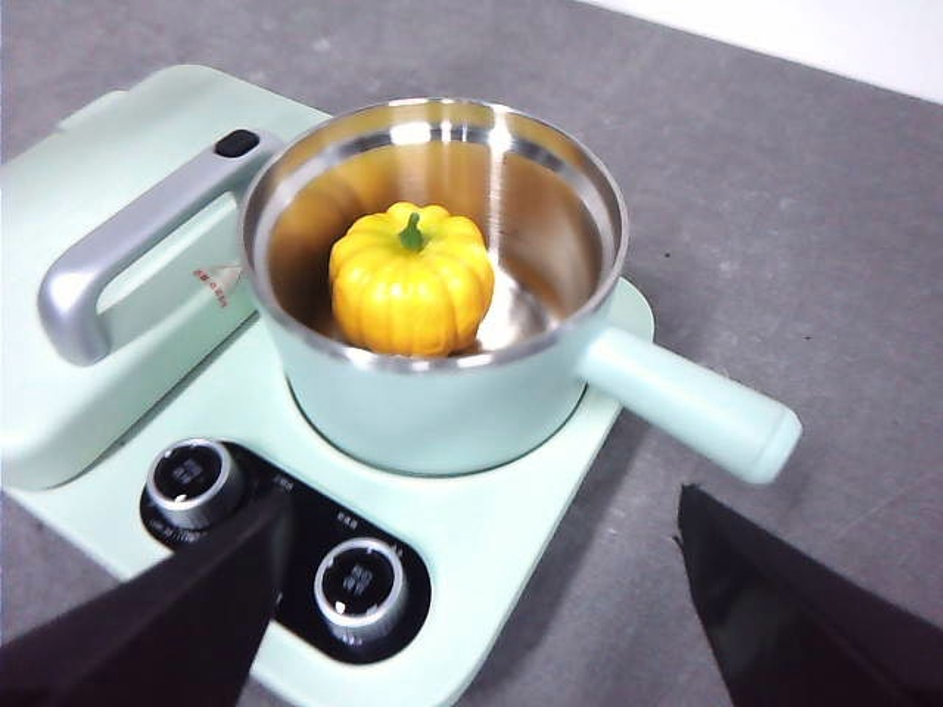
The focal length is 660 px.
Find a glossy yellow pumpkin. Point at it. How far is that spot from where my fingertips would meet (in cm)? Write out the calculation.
Where the fingertips would meet: pixel (488, 510), depth ~ 12.3 cm
Glossy yellow pumpkin: pixel (410, 273), depth ~ 29.9 cm
Ahead = object depth - fingertip depth = 29.9 - 12.3 = 17.6 cm
Right of the fingertips ~ -3.4 cm
Down from the fingertips ~ -6.5 cm
Distance = sqrt(ahead**2 + right**2 + down**2) = sqrt(17.6**2 + (-3.4)**2 + (-6.5)**2) = 19.1 cm
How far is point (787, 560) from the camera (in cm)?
9.2
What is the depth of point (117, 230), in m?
0.280
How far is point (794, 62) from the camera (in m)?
0.614
